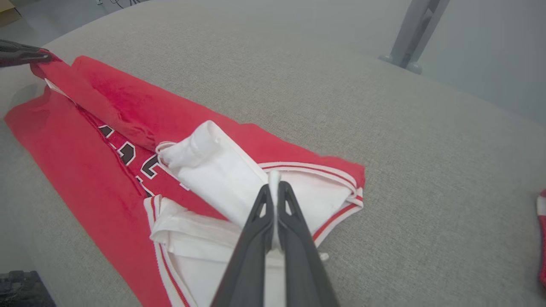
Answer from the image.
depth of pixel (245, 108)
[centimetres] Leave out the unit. 24.5
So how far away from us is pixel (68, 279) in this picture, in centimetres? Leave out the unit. 16.4
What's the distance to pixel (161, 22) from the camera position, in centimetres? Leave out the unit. 41.7
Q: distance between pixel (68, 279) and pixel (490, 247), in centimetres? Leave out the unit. 34.8
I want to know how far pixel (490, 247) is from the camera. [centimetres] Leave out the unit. 16.1
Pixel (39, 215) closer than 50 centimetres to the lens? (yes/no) yes
